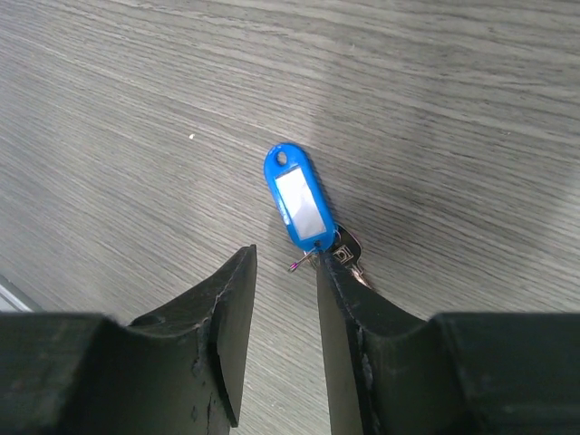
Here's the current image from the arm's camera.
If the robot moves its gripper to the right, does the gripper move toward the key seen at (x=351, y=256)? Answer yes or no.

Yes.

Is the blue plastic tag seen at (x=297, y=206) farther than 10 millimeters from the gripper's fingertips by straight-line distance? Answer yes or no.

Yes.

